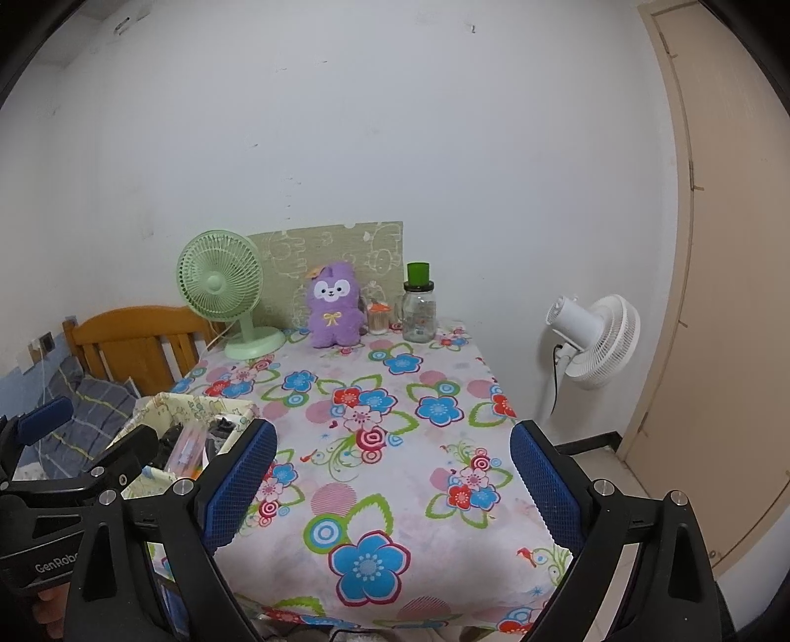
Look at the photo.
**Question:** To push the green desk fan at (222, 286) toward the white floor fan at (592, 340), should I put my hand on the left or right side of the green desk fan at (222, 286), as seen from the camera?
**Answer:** Left

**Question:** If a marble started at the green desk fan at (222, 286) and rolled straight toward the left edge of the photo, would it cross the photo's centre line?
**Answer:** No

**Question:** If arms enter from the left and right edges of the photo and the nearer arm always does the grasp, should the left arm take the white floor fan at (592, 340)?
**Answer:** No

